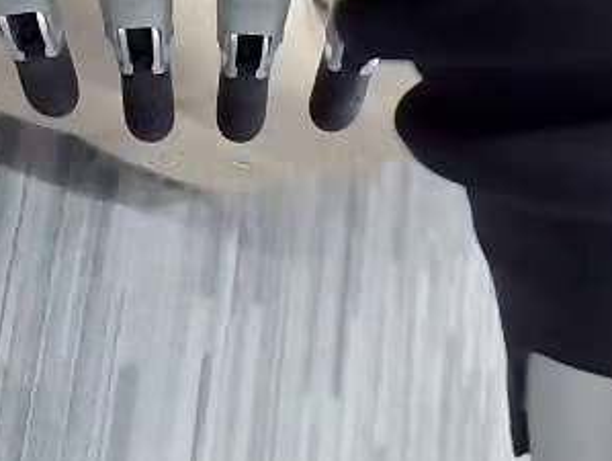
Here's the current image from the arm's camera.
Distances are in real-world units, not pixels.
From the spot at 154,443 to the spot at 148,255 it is 9 inches.
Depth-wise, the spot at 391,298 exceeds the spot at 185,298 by 10 inches.
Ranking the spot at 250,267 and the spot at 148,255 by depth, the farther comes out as the spot at 250,267.
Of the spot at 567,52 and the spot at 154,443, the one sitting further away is the spot at 154,443.
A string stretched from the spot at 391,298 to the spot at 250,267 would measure 12 inches.
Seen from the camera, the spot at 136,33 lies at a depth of 6 inches.
